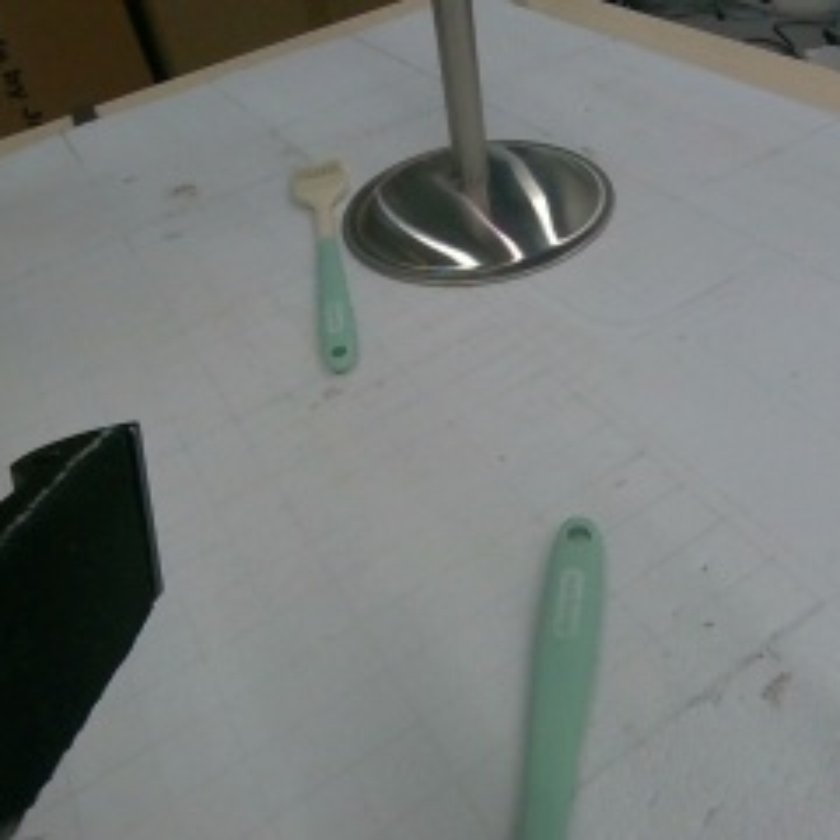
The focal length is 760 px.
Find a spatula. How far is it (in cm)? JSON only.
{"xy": [323, 180], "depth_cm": 45.5}
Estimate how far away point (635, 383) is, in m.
0.30
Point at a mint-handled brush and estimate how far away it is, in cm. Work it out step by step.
Location: (565, 656)
Opposite edges: (535, 677), (594, 683)
Size in pixels = sqrt((594 - 535)^2 + (683 - 677)^2) = 59 px
Actual size ≈ 1.7 cm
Distance = focal length * actual size / size in pixels = 760 * 1.7 / 59 = 21.9 cm
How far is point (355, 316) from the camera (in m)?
0.36
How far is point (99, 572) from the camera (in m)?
0.08
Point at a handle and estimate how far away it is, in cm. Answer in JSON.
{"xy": [337, 323], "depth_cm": 34.9}
